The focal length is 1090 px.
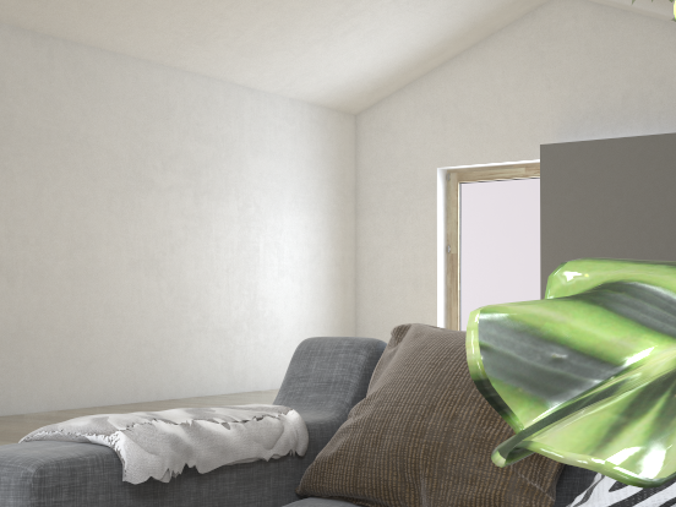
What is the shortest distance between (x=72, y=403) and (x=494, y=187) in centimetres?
456

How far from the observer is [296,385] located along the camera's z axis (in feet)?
7.33

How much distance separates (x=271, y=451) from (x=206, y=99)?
7944 millimetres

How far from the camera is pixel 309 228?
10705mm

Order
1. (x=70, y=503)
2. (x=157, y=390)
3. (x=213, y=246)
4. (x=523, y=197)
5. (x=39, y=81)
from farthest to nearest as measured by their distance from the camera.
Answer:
(x=523, y=197), (x=213, y=246), (x=157, y=390), (x=39, y=81), (x=70, y=503)

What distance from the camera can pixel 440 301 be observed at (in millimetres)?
10769

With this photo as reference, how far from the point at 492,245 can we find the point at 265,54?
2.91 m

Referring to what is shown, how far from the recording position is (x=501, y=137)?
34.0ft

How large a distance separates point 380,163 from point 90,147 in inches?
139

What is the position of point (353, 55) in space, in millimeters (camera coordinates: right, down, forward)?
(148, -1812, 10048)

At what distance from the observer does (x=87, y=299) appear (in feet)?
27.8

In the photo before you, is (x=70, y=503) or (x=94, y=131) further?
(x=94, y=131)

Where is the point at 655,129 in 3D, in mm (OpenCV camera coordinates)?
(2815, -1104, 9459)

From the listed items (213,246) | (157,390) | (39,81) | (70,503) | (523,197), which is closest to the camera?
(70,503)

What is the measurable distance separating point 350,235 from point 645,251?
3.29 metres

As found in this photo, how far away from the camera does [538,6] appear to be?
1019 centimetres

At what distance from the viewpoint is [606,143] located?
9395mm

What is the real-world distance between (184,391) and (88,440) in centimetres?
769

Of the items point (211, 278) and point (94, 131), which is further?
point (211, 278)

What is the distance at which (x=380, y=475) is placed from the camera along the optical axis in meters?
1.81

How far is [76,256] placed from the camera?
8.41 meters

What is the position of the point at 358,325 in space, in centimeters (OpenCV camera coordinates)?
(21, 74, 1128)
